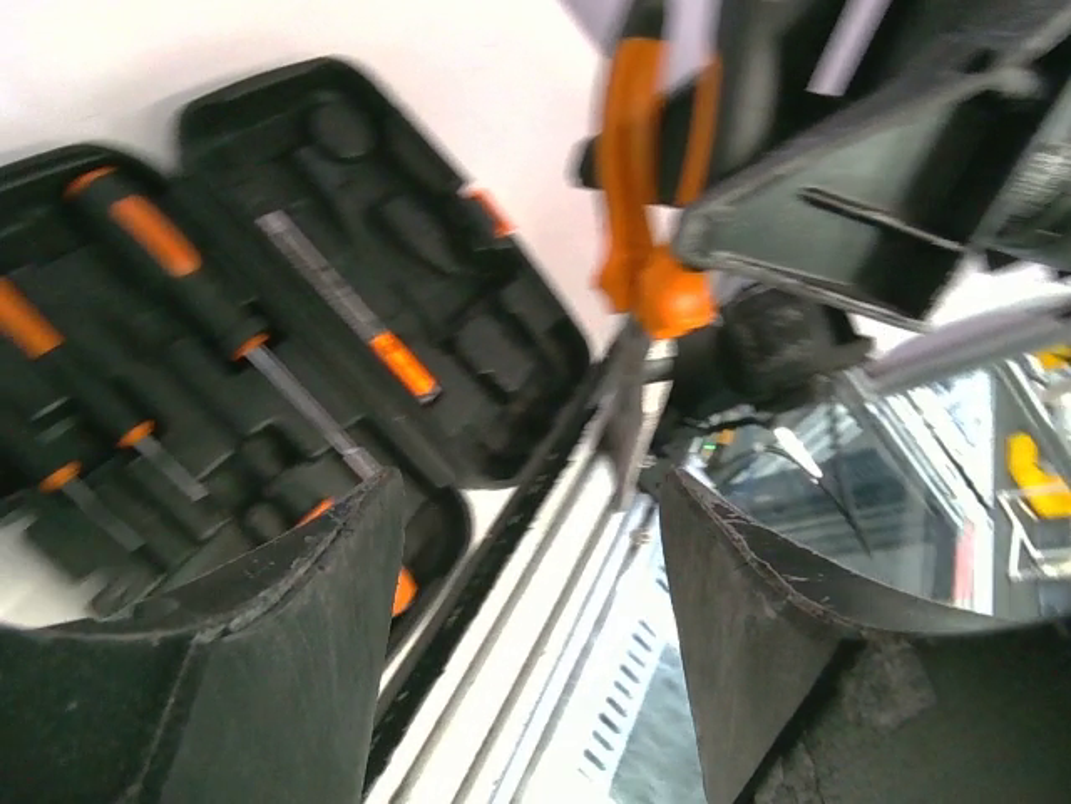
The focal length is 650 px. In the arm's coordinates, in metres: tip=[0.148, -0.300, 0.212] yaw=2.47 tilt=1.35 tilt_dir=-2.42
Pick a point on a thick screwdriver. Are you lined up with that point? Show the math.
Thick screwdriver: at (24, 325)
Going straight down, the gripper lands at: (265, 588)
Gap right in the picture ≈ -0.113 m
Gap up in the picture ≈ 0.088 m
Picture right, in the arm's axes = (cos(yaw), sin(yaw)) = (cos(2.47), sin(2.47)) = (-0.783, 0.622)
Picture up, in the arm's axes = (-sin(yaw), cos(yaw)) = (-0.622, -0.783)
Move = gap right × picture right + gap up × picture up = -0.113 × (-0.783, 0.622) + 0.088 × (-0.622, -0.783) = (0.034, -0.139) m
Target = tip + move = (0.148, -0.300) + (0.034, -0.139) = (0.182, -0.439) m
Length of the move = √(0.034² + (-0.139)²) = 0.143 m
Lined up (within 0.02 m)? 0.143 ≥ 0.02, so no
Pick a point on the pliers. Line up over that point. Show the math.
Pliers: at (645, 283)
Going straight down, the gripper lands at: (265, 588)
Gap right in the picture ≈ 0.038 m
Gap up in the picture ≈ 0.067 m
Picture right, in the arm's axes = (cos(yaw), sin(yaw)) = (cos(2.47), sin(2.47)) = (-0.783, 0.622)
Picture up, in the arm's axes = (-sin(yaw), cos(yaw)) = (-0.622, -0.783)
Move = gap right × picture right + gap up × picture up = 0.038 × (-0.783, 0.622) + 0.067 × (-0.622, -0.783) = (-0.071, -0.029) m
Target = tip + move = (0.148, -0.300) + (-0.071, -0.029) = (0.077, -0.329) m
Length of the move = √((-0.071)² + (-0.029)²) = 0.077 m
Already lined up (within 0.02 m)? 0.077 ≥ 0.02, so no
